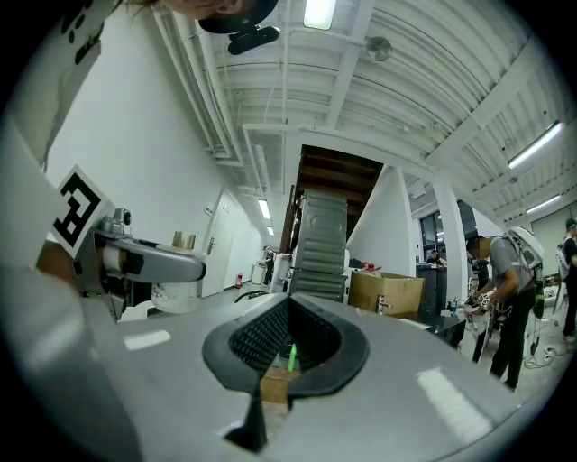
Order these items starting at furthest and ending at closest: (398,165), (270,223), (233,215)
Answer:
(270,223), (233,215), (398,165)

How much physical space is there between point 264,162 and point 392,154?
5.784 ft

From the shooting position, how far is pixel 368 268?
123.9 cm

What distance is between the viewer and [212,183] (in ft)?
6.376

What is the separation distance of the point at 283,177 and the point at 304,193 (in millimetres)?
1022

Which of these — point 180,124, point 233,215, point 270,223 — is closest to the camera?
point 180,124

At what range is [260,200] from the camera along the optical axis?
3.077 meters

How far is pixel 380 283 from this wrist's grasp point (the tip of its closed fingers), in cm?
117.5

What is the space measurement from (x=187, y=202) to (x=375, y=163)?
2.698 metres

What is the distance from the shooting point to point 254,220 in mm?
4236

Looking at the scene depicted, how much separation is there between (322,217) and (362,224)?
1.372 m

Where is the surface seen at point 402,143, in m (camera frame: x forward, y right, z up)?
(1.352, 1.511, 1.141)

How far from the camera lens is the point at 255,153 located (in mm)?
1810

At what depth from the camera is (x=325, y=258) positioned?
1.199 meters

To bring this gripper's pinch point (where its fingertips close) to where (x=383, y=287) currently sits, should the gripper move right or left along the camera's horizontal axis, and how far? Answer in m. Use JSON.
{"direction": "right", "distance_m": 0.736}

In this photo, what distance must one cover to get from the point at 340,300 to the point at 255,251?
12.315ft

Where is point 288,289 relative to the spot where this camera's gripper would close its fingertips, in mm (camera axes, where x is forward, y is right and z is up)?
(1014, -7, -474)

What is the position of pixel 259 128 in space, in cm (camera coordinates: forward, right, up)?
(131.7, -35.4, 112.6)

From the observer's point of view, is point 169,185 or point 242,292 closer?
point 169,185

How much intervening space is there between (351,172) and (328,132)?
803 mm

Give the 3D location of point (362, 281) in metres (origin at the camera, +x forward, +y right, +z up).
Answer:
(1.163, 0.688, -0.503)

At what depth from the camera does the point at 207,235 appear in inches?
80.85

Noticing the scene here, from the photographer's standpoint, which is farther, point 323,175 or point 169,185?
point 323,175

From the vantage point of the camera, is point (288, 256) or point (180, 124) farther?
point (288, 256)

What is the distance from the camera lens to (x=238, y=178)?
2662mm

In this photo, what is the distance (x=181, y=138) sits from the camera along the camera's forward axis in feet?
3.667

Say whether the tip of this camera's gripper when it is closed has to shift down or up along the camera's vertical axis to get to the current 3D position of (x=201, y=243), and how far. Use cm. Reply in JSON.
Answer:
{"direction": "down", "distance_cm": 18.1}
